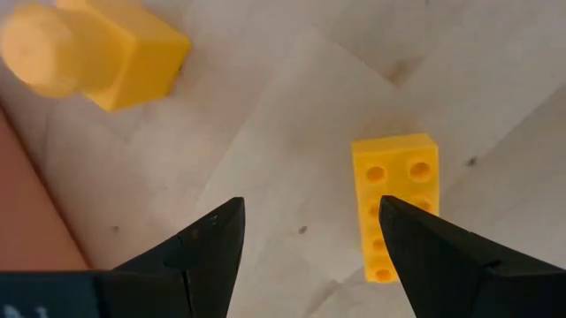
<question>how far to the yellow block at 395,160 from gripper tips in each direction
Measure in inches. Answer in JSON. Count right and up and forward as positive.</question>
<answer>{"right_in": 1.2, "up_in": 0.8, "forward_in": 0.2}</answer>
